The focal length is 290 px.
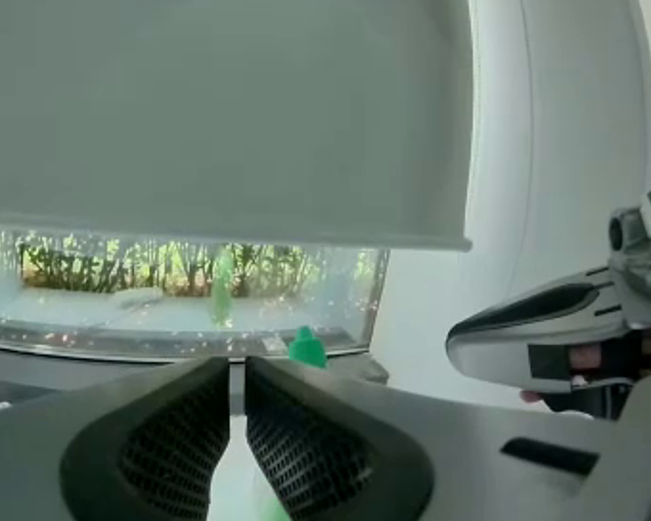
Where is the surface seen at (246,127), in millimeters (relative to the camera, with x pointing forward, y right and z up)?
(220, -63, 113)

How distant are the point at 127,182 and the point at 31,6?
0.186 meters

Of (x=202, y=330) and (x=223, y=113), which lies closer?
(x=223, y=113)

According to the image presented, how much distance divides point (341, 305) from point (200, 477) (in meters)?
0.526

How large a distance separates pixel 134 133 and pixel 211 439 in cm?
21.7

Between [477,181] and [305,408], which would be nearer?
[305,408]

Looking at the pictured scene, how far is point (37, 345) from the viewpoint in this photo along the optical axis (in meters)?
0.304

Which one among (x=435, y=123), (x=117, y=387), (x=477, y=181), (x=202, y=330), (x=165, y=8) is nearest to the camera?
(x=117, y=387)

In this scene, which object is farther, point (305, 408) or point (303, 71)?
point (303, 71)

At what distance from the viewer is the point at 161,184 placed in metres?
0.201

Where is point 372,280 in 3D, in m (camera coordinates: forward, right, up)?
(0.588, 0.092, -0.040)

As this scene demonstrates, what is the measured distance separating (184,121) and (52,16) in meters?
0.154

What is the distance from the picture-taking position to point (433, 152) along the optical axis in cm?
32.5

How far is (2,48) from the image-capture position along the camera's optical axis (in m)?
0.098

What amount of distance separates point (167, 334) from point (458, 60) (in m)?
0.597

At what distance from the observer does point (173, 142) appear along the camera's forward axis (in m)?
0.196

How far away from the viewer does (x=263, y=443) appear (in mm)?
100

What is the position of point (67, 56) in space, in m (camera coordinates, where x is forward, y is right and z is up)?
(0.132, -0.194, 0.161)

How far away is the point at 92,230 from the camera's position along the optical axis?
7.16 inches

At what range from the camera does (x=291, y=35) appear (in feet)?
0.703

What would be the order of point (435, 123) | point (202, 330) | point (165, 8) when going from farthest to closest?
point (202, 330) → point (435, 123) → point (165, 8)

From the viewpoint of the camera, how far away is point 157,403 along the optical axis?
0.068m

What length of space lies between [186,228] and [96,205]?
79 mm
